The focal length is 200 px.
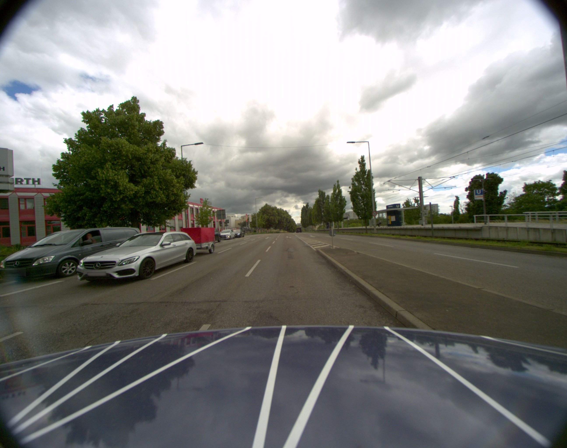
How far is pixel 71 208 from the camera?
1252cm

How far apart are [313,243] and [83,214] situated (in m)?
16.4

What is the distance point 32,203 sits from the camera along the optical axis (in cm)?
2666

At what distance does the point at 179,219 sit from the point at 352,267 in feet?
131

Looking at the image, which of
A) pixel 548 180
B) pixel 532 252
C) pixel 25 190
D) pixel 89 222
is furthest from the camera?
pixel 548 180

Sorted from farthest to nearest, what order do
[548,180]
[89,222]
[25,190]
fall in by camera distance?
[548,180] → [25,190] → [89,222]

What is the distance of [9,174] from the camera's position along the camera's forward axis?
15.5 meters

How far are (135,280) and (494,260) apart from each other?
1275cm

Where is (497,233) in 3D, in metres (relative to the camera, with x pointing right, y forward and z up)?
(16.71, 15.66, -0.57)

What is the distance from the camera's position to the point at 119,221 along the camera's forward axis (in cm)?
1696

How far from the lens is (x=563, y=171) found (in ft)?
97.3

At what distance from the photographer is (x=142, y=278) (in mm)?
6125

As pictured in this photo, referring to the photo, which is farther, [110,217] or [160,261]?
[110,217]

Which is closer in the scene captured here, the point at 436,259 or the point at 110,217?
the point at 436,259

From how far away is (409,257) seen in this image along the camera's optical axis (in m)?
9.22

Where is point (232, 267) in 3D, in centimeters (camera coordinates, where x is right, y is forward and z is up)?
(-219, 837, -172)

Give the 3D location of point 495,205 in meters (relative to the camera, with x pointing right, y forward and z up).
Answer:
(41.01, 38.76, 4.13)

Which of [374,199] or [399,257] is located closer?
[399,257]

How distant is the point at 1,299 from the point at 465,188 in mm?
60315

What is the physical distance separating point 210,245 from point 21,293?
23.3 ft

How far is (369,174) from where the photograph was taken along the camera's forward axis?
26.2 meters

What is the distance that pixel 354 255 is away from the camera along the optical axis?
9.60 metres

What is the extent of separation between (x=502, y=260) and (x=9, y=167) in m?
31.5
